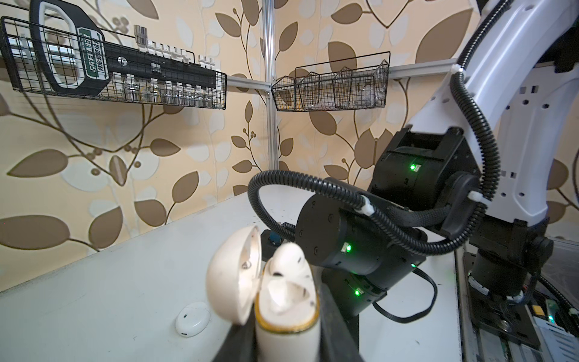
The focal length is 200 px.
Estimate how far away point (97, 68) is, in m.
0.361
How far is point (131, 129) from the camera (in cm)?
54.2
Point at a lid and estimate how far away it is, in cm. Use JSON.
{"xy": [232, 281], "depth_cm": 6.7}
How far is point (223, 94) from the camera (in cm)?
56.4
